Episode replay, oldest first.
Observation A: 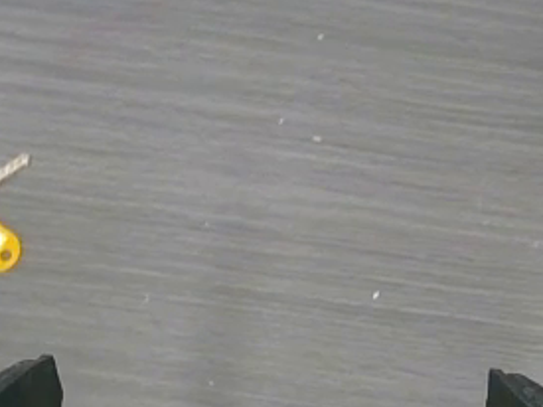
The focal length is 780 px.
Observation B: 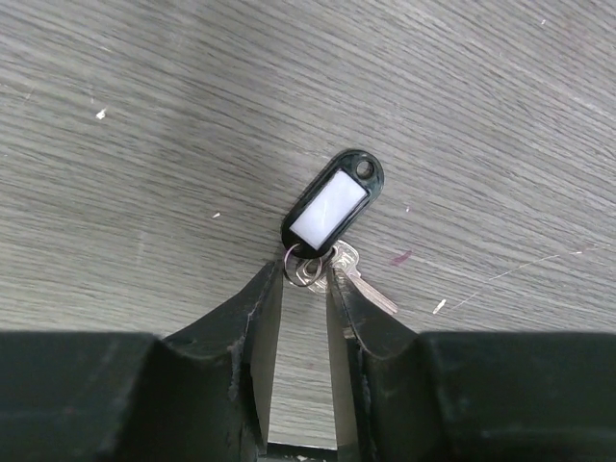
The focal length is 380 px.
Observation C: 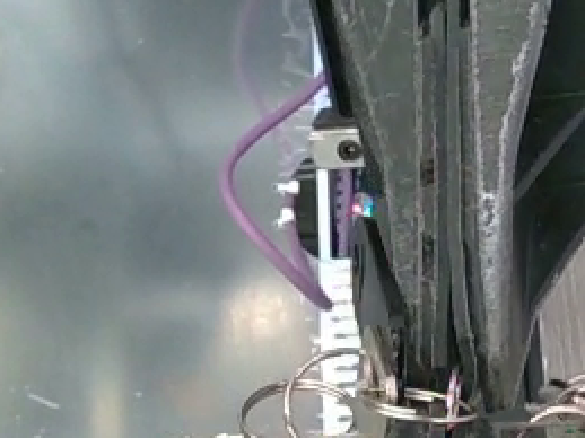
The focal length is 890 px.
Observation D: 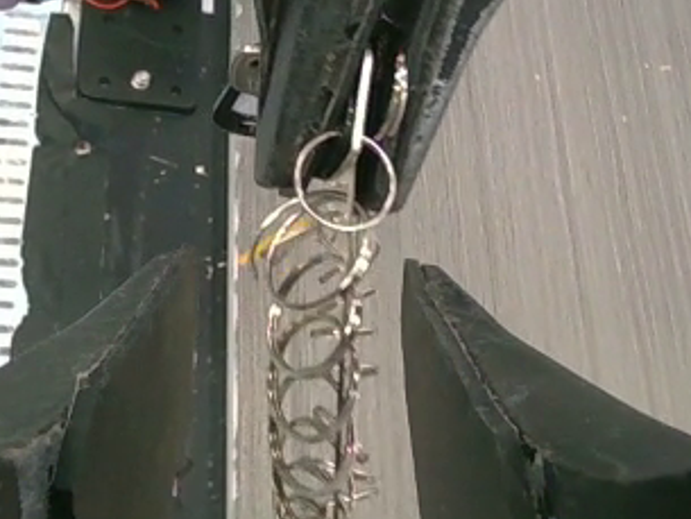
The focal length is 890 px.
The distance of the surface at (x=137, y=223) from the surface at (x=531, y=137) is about 27.2 centimetres.
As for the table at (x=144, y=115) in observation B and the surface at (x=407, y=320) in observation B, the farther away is the surface at (x=407, y=320) in observation B.
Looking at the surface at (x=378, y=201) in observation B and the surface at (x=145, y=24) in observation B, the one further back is the surface at (x=378, y=201) in observation B.
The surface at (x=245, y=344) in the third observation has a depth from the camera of 58.1 centimetres.
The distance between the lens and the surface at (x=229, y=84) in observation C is 66.2 centimetres.
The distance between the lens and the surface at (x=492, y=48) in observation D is 60.2 centimetres.
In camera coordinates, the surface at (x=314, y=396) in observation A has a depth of 35.9 centimetres.
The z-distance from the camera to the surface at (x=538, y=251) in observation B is 17.8 centimetres.
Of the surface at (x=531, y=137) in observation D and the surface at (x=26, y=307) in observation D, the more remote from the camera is the surface at (x=531, y=137) in observation D.
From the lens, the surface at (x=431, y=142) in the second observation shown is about 14.6 centimetres away.
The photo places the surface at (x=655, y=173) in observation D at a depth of 62.8 centimetres.
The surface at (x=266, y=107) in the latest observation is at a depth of 16.3 centimetres.
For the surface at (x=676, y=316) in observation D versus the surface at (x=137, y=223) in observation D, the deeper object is the surface at (x=676, y=316) in observation D.
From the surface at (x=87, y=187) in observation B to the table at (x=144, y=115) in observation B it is 3.2 centimetres.
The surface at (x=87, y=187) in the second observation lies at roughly 12.6 centimetres from the camera.
